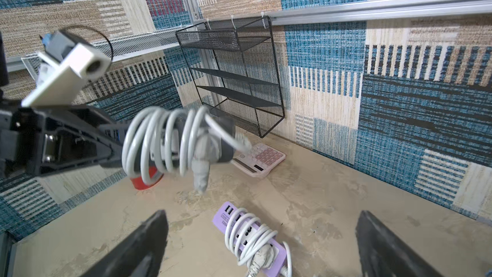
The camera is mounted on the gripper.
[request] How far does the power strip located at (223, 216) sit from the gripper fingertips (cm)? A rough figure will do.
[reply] about 35cm
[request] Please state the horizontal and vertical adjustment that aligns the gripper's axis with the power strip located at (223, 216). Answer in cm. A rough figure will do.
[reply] left: 9cm / down: 27cm
